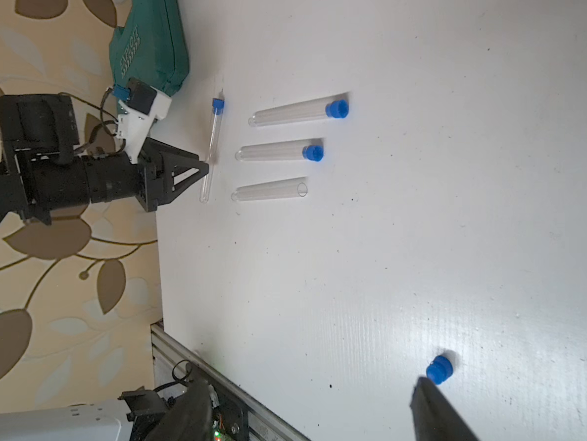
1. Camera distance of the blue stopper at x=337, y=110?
That's 31.5 cm.
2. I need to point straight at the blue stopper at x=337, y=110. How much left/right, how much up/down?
About 2.9 cm right and 2.7 cm up.
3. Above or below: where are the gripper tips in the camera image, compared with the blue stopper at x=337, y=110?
The gripper tips appear below the blue stopper at x=337, y=110 in the camera image.
